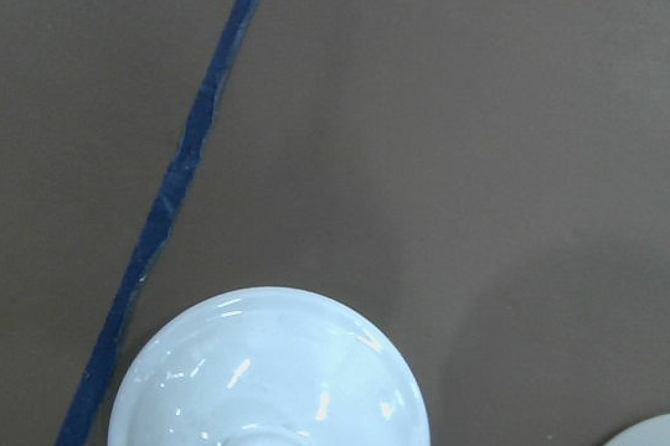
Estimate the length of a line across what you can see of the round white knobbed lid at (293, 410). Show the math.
Actual size ≈ 10.1 cm
Edge pixels: (113, 410), (424, 410)
Size in pixels = 424 - 113 = 311 px
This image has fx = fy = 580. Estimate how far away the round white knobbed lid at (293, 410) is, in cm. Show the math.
Distance = focal length · actual size / size in pixels = 580 · 10.1 / 311 = 18.8 cm
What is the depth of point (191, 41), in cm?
20.3
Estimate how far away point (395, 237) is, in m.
0.206
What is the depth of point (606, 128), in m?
0.209
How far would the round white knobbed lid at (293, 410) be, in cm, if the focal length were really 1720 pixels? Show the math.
Distance = focal length · actual size / size in pixels = 1720 · 10.1 / 311 = 55.9 cm
